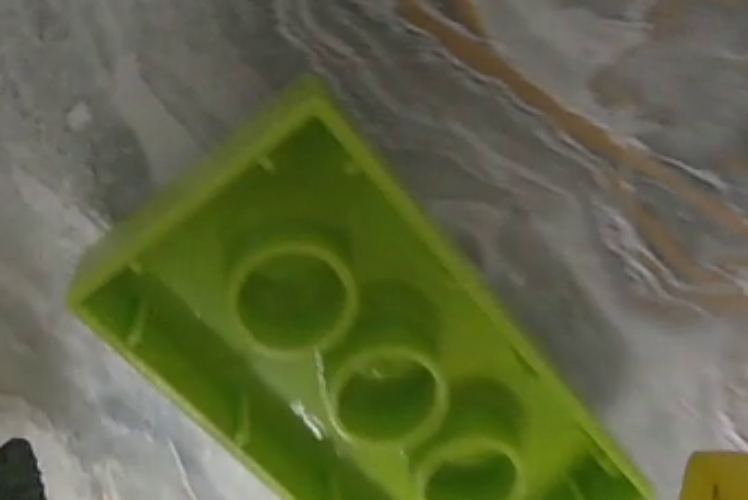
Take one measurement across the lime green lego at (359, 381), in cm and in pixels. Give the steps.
Actual span ≈ 3.1 cm
Opposite edges: (253, 469), (481, 282)
Apparent span = √((481 - 253)² + (469 - 282)²) = 295 px
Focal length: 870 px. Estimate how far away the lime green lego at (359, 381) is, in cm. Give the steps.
Depth = focal length · actual span / apparent span = 870 · 3.1 / 295 = 9.1 cm
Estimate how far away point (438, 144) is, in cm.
9.5
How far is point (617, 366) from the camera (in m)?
0.109
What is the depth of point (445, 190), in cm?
9.8
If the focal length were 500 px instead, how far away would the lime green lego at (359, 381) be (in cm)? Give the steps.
Depth = focal length · actual span / apparent span = 500 · 3.1 / 295 = 5.3 cm
